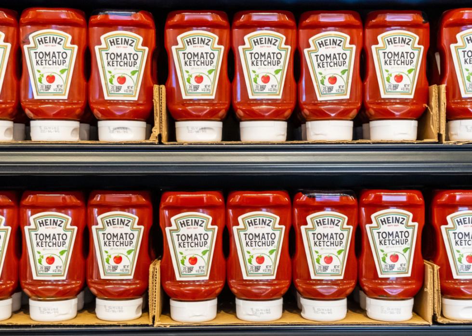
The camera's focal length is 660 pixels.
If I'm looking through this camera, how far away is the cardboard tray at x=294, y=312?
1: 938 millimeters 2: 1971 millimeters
1
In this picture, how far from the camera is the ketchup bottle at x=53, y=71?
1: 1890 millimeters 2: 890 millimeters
2
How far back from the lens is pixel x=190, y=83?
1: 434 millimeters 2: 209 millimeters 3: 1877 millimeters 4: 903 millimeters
4
